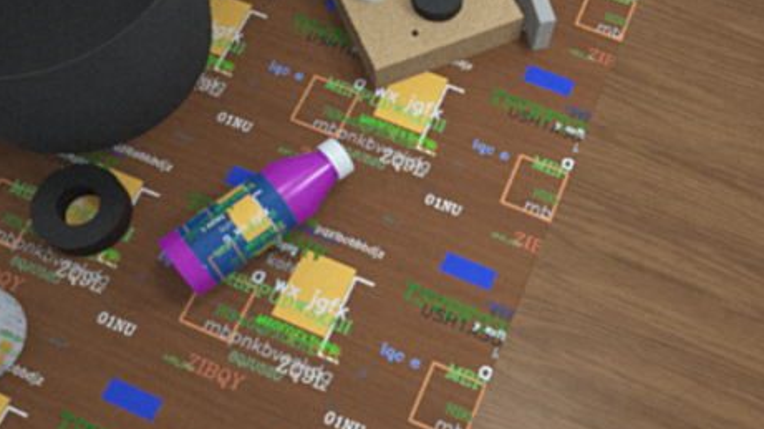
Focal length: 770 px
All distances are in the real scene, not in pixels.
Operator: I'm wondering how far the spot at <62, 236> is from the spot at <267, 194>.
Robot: Around 0.16 metres.
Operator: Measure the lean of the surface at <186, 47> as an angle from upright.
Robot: Around 6 deg.
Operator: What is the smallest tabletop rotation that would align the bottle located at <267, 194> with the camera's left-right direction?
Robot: Around 38 deg.
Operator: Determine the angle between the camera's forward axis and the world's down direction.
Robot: Around 23 deg.
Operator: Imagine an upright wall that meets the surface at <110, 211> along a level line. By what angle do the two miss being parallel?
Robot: Around 90 deg.
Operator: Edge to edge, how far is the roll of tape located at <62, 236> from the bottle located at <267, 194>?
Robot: Around 0.04 metres.
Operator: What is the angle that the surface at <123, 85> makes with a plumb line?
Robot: Around 4 deg.
